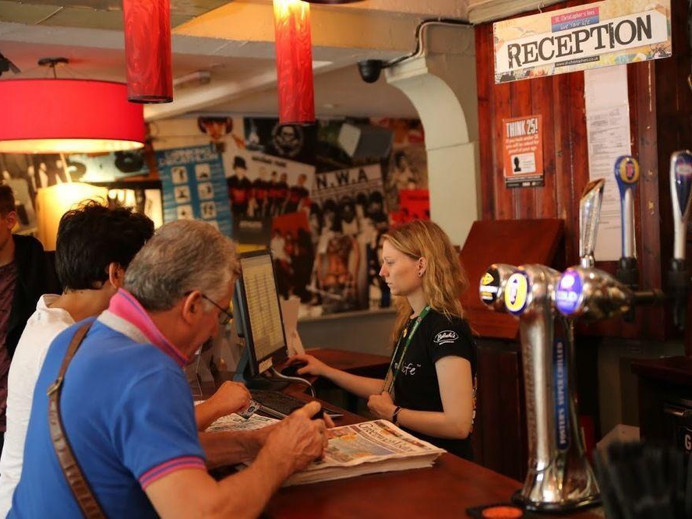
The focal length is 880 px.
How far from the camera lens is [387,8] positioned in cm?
491

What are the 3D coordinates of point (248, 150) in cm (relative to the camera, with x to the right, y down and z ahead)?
(-99, -110, 893)

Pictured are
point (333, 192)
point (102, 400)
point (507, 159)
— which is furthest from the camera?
point (333, 192)

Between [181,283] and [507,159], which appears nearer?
[181,283]

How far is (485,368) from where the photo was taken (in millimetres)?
4485

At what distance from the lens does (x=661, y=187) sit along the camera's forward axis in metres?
4.09

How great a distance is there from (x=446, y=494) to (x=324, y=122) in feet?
26.0

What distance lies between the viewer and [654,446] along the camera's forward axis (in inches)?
57.0

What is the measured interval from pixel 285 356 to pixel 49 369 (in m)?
1.90

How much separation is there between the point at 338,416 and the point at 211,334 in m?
0.81

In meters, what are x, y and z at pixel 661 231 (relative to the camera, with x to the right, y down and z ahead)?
(1.47, -0.13, 4.11)

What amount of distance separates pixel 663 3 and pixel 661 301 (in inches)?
112

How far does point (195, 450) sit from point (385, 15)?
3865mm

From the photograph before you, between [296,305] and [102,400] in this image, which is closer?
[102,400]

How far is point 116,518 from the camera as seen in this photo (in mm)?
1726

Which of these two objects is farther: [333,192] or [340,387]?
[333,192]

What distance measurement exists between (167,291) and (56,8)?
94.7 inches

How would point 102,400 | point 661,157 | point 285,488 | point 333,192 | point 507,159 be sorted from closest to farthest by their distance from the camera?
point 102,400
point 285,488
point 661,157
point 507,159
point 333,192

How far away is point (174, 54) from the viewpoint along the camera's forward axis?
5.75 meters

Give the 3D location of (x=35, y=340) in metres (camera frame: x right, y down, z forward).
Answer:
(-0.77, 0.20, 2.20)

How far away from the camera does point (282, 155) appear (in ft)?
30.0

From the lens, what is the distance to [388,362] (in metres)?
4.14

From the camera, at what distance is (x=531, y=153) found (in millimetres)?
4705
